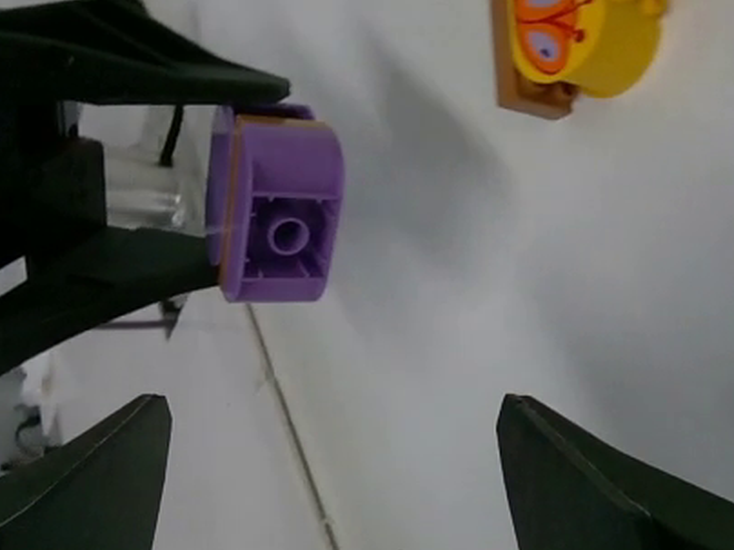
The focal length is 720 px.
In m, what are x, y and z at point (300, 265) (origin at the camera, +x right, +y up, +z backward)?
(-0.022, 0.003, -0.241)

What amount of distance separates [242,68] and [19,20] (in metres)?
0.075

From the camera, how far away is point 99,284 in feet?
0.850

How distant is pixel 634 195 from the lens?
9.83 inches

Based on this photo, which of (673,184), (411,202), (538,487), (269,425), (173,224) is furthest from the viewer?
(173,224)

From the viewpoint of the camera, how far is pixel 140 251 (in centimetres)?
28.4

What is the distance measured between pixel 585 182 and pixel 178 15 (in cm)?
48.0

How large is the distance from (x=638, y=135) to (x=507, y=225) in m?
0.066

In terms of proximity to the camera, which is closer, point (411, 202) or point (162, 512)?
point (411, 202)

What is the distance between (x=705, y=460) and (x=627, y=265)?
0.069m

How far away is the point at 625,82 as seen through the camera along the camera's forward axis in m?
0.251

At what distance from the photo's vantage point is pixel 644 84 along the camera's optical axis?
25.0cm

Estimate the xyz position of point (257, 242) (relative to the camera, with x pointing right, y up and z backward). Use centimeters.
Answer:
(-3.6, 1.1, -23.4)

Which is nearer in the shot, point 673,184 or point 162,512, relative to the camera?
point 673,184

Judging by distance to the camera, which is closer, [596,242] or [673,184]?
[673,184]

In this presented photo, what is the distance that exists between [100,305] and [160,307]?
0.372m

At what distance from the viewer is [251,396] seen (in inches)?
18.56

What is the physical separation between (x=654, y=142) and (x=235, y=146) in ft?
0.460

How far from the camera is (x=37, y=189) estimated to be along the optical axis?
0.258 m

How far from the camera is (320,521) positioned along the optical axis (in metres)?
0.397

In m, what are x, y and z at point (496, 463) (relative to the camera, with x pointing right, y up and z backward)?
(0.054, -0.078, -0.295)

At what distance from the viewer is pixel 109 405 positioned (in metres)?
0.752

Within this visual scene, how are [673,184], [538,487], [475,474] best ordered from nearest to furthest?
1. [538,487]
2. [673,184]
3. [475,474]
